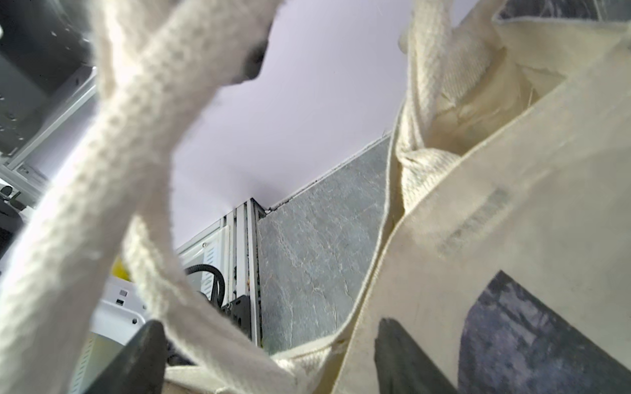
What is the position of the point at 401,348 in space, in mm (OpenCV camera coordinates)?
(19, 33, 89)

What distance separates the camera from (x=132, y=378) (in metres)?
0.073

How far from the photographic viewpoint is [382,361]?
0.099 m

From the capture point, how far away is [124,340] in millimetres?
368

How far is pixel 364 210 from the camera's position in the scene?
22.10 inches

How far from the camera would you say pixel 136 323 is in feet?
1.241

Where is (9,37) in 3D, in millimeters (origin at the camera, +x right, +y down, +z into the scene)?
(-163, -78, 149)

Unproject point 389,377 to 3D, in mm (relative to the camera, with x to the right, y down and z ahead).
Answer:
(17, 41, 94)

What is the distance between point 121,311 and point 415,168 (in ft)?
1.183

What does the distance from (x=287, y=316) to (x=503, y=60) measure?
1.430 ft

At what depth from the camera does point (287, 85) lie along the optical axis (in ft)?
1.947

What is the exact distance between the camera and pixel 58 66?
0.165 metres

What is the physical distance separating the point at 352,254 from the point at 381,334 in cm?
43.3

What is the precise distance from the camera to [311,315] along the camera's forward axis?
0.507 meters

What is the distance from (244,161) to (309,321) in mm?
317

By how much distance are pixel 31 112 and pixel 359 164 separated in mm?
514

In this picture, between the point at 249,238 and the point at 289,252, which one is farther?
the point at 249,238

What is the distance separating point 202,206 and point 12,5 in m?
0.603

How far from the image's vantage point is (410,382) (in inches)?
3.22
